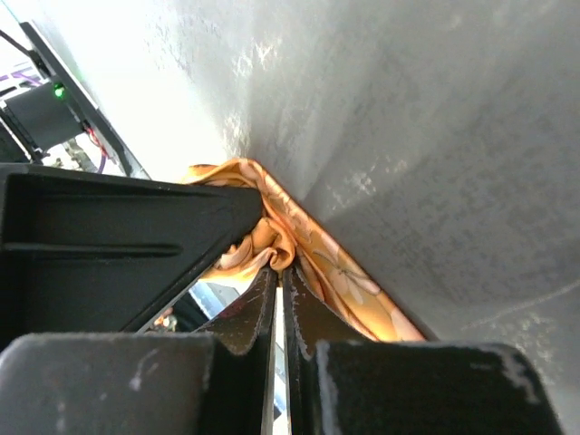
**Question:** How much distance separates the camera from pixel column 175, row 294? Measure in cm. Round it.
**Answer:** About 12 centimetres

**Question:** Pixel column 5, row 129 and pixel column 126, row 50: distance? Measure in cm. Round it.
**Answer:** About 29 centimetres

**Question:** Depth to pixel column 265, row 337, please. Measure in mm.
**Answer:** About 77 millimetres

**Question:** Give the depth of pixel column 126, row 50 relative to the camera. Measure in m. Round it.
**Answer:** About 0.17 metres

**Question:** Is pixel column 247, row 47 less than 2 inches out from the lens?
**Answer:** No

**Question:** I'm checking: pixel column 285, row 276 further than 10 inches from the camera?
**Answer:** No

